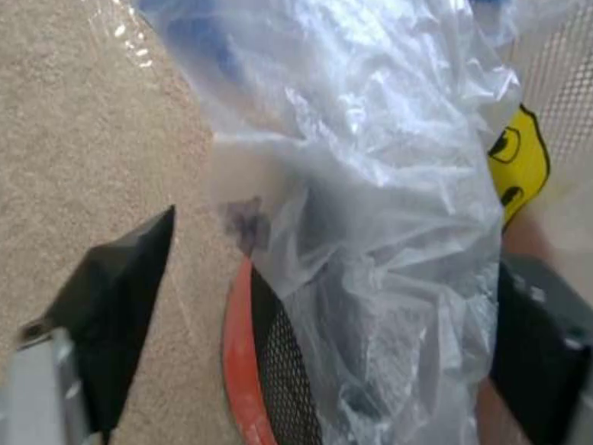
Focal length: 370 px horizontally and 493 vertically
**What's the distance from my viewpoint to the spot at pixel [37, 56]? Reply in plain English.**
I'd say 12.2 inches.

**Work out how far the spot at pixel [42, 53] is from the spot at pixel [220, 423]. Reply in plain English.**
I get 11.1 inches.

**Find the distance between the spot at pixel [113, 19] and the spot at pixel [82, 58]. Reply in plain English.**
Roughly 1.7 inches in a straight line.

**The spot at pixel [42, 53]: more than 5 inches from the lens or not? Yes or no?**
yes

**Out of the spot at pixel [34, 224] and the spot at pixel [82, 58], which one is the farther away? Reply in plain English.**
The farther one is the spot at pixel [82, 58].

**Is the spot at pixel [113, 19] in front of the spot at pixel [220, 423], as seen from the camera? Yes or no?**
no

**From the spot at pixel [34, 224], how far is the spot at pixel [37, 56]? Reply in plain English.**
The distance is about 4.5 inches.

